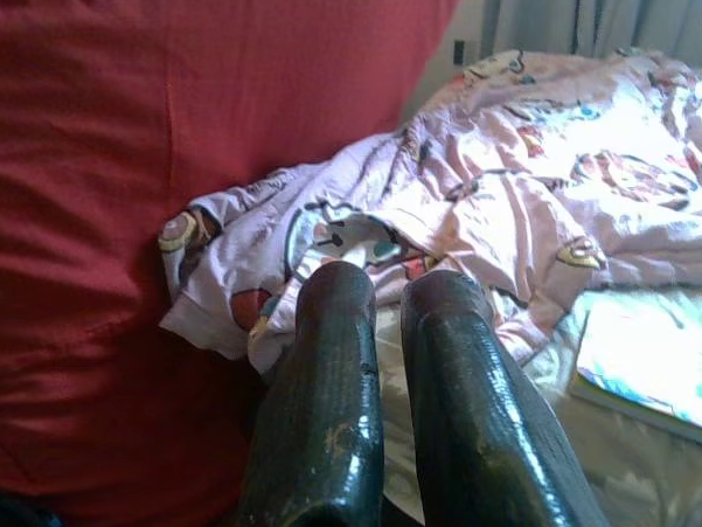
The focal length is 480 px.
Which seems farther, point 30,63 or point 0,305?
point 0,305

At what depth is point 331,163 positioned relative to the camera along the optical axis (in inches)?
30.10

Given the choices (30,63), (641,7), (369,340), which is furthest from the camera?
(641,7)

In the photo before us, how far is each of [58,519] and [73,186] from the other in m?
0.463

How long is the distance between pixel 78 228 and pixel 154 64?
180mm

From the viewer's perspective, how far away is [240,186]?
70.7 cm

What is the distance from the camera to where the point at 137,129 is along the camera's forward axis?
0.470 m

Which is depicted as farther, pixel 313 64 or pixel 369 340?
pixel 313 64

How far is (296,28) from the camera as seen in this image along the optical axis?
578mm

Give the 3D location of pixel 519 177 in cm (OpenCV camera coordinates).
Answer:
(24.8, -12.8, 69.6)

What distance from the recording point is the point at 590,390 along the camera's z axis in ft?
1.586

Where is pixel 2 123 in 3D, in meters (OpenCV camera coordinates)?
(-0.276, -0.111, 0.373)

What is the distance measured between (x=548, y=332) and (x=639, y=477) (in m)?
0.169

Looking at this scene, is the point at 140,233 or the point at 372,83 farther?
the point at 372,83

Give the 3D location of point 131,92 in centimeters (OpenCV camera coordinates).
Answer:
(-20.6, -16.0, 44.2)

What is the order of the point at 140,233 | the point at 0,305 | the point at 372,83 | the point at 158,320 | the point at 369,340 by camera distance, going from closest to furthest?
the point at 369,340, the point at 0,305, the point at 140,233, the point at 158,320, the point at 372,83

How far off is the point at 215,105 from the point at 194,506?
639 millimetres

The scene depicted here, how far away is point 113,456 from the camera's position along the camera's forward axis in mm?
645

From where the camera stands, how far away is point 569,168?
867 mm

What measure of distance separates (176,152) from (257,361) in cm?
26.4

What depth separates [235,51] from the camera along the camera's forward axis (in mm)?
520

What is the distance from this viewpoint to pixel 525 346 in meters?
0.532

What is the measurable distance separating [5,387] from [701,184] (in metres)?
1.070
